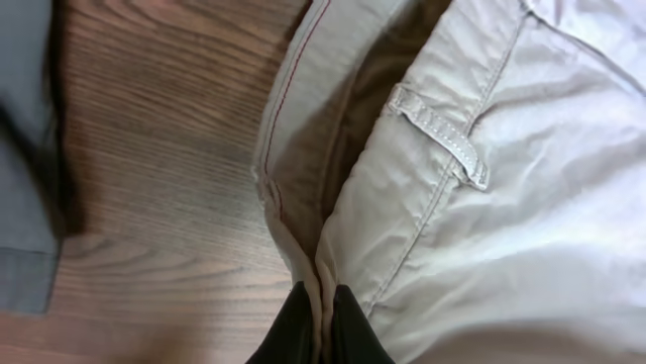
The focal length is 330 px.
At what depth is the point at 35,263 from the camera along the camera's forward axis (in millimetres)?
184

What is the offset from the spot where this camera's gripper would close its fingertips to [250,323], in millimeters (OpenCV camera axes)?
(-61, 83, 177)

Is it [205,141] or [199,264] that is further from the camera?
[199,264]

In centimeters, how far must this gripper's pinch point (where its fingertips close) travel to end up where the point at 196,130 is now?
14.8

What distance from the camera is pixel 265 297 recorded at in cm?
26.3

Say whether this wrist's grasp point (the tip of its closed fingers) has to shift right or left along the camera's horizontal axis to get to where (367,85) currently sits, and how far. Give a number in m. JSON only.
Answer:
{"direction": "right", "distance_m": 0.027}

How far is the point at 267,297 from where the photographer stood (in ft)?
0.862

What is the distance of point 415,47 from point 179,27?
13.5 centimetres

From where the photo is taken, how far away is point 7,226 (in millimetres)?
176

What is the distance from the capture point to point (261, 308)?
0.267 m

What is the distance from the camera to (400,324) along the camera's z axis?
0.768 feet

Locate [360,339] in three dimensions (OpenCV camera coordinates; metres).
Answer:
(0.007, 0.030, 0.063)

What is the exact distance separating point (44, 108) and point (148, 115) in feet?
0.159

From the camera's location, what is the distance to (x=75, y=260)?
231mm

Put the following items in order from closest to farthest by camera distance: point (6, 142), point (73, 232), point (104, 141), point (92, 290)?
point (6, 142), point (104, 141), point (73, 232), point (92, 290)

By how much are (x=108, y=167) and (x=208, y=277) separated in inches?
4.10

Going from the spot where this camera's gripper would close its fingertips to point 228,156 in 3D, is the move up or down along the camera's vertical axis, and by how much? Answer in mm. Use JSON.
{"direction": "up", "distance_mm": 51}

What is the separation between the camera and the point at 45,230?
0.590 ft

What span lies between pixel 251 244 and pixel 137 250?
0.265 ft

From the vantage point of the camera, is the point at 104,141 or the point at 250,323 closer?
the point at 104,141

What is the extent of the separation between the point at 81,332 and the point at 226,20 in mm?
263

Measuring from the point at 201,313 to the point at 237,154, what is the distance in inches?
5.56

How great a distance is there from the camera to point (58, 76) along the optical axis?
0.182 m

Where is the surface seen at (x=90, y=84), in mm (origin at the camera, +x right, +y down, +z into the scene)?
(-134, -56, 186)

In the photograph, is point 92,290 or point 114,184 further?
point 92,290

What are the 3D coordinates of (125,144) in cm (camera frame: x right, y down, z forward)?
(-12.3, -2.4, 20.1)

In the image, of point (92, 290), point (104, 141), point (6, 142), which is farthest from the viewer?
point (92, 290)
